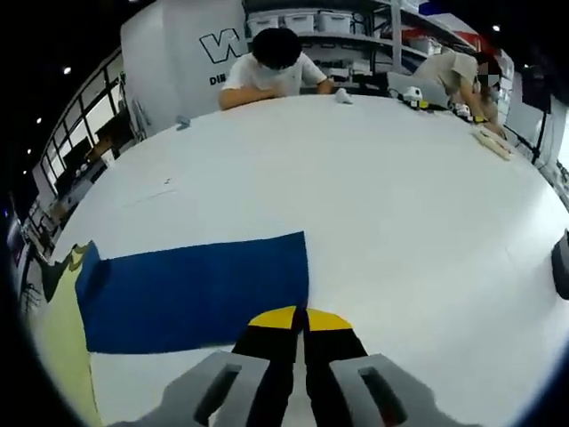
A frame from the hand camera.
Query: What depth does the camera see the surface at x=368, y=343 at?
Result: 10.3 centimetres
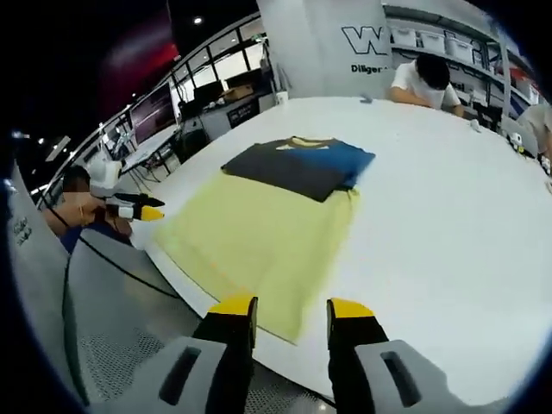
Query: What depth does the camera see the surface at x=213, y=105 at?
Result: 200.8 centimetres
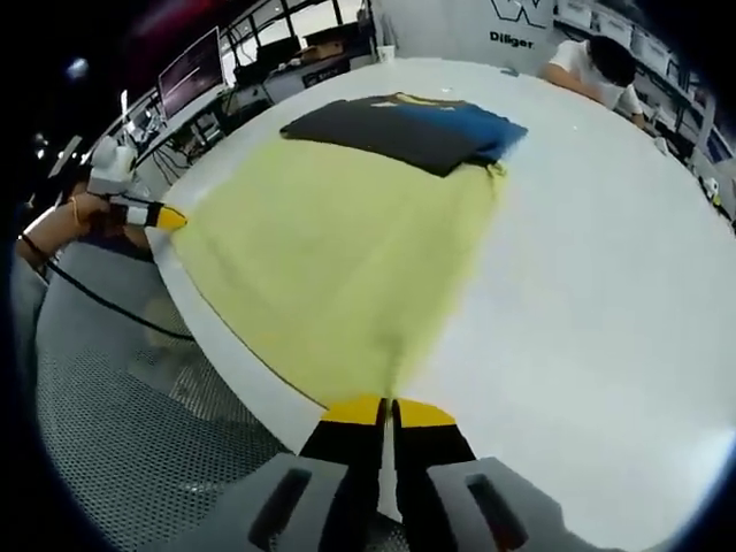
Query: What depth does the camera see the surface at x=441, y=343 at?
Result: 13.4 centimetres
